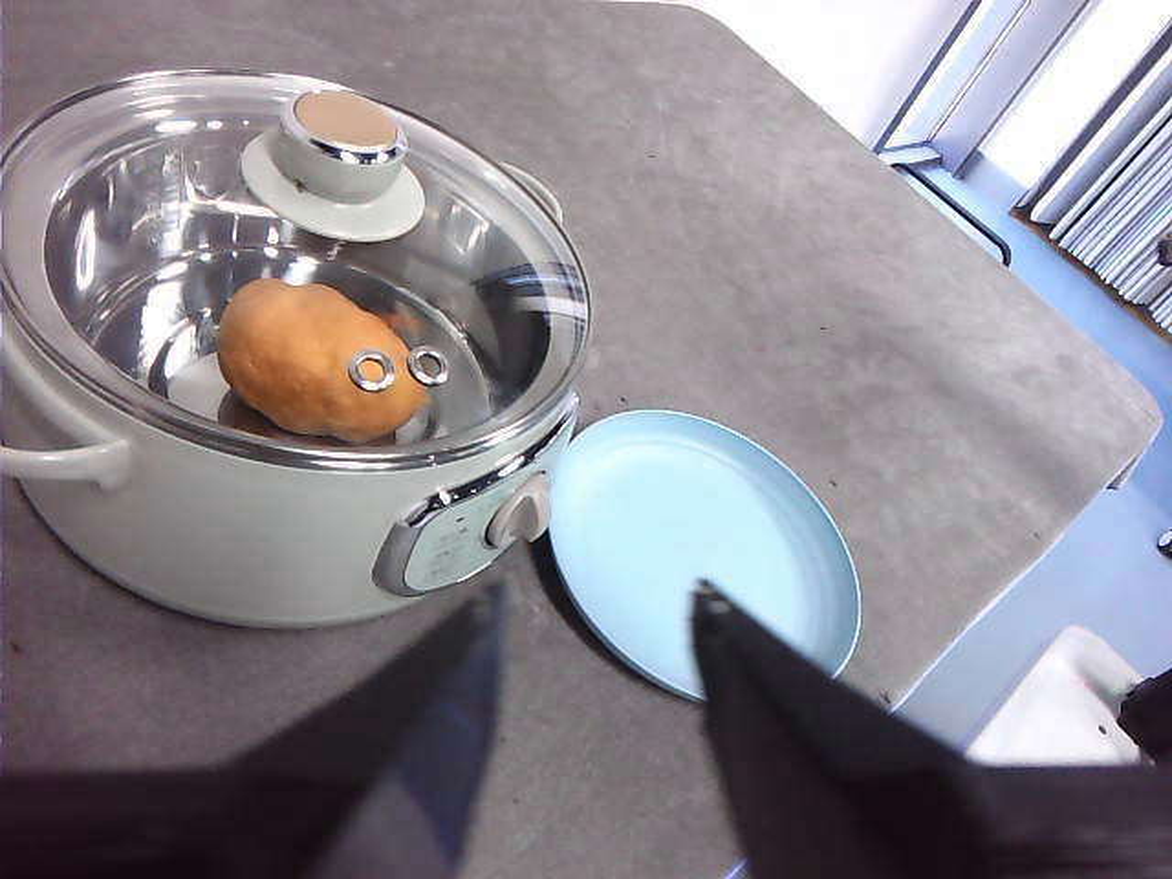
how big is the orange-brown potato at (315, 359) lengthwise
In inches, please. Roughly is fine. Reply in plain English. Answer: It comes to about 4 inches.
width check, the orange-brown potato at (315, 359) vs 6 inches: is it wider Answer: no
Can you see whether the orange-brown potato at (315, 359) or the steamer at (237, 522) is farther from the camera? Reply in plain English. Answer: the orange-brown potato
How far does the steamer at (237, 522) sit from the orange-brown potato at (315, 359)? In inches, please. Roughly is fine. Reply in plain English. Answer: ~3 inches
